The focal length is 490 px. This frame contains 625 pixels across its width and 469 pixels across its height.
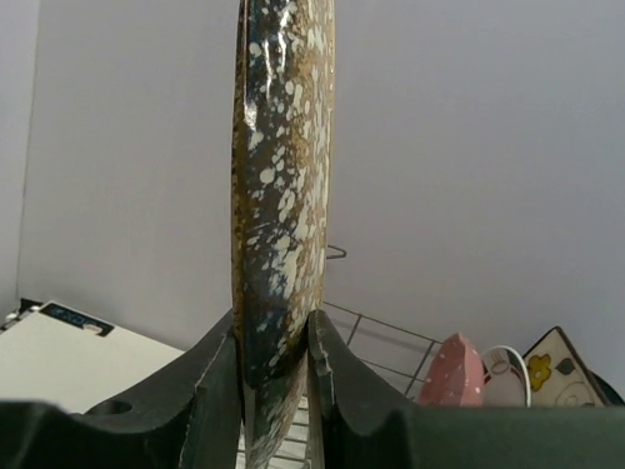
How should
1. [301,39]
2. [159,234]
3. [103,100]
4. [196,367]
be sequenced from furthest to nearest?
[159,234] → [103,100] → [301,39] → [196,367]

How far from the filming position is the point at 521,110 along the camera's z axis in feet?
1.889

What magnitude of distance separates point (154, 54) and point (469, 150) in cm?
40.1

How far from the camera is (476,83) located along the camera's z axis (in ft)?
1.880

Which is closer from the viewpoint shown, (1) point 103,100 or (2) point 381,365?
(1) point 103,100

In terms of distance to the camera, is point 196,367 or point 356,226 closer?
point 196,367

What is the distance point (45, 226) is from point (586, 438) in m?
0.786

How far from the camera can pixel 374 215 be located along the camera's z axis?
2.086ft

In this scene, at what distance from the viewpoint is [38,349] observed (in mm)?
640

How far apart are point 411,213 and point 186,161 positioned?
30.0 centimetres

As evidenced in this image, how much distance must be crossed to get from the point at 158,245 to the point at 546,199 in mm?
515

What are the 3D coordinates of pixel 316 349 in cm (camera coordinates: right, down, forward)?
(0.1, 2.5, 10.5)

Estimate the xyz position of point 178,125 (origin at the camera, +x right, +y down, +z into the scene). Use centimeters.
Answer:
(-17.3, -13.9, 63.3)

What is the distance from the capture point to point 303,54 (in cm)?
11.4

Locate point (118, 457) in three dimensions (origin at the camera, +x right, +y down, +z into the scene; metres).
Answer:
(-0.018, 0.021, 0.043)

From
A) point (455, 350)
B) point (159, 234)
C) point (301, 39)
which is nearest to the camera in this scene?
point (301, 39)

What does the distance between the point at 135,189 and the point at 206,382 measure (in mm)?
630

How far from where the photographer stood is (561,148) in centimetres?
58.2

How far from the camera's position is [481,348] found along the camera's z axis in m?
0.674

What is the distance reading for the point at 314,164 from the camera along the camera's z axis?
125 millimetres

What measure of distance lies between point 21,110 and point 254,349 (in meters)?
0.649

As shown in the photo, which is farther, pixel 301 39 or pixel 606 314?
pixel 606 314

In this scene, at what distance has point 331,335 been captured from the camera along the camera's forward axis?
117mm
